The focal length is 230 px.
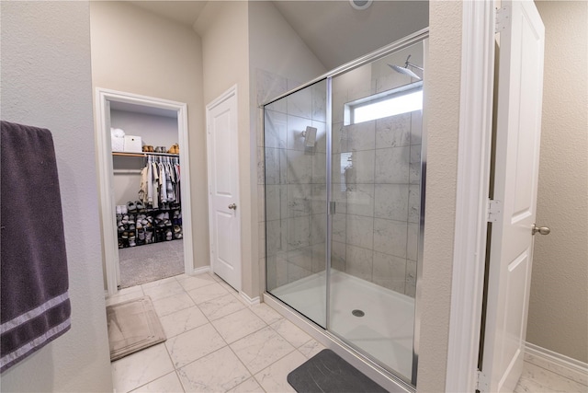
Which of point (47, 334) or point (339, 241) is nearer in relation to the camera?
point (47, 334)

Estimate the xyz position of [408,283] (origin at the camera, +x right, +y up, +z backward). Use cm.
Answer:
(113, -85, -225)

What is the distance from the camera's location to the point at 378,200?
242cm

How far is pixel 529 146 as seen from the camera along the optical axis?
3.58ft

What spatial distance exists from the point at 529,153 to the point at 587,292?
1.03 m

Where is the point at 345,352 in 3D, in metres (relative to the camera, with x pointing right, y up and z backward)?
(0.35, -1.05, -1.54)

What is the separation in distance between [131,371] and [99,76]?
255 cm

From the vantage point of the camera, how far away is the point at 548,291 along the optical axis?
4.86 ft

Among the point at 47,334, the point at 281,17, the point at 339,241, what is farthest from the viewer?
the point at 339,241

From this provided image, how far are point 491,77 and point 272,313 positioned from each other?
215 centimetres

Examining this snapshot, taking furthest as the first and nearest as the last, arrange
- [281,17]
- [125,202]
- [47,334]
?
[125,202], [281,17], [47,334]

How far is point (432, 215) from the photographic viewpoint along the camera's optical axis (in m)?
0.94

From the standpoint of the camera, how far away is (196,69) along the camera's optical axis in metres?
2.76

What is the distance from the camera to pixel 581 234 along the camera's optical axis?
4.53ft

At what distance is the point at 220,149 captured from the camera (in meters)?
2.60

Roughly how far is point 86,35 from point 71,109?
0.33 m

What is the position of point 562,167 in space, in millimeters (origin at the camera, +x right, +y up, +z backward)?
(1669, 183, -1416)

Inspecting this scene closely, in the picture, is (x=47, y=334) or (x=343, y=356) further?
(x=343, y=356)

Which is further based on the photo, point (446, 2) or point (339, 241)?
point (339, 241)

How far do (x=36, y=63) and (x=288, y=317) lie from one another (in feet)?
6.93

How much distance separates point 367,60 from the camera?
142 cm

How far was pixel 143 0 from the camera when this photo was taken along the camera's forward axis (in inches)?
89.8

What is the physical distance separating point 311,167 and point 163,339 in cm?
195
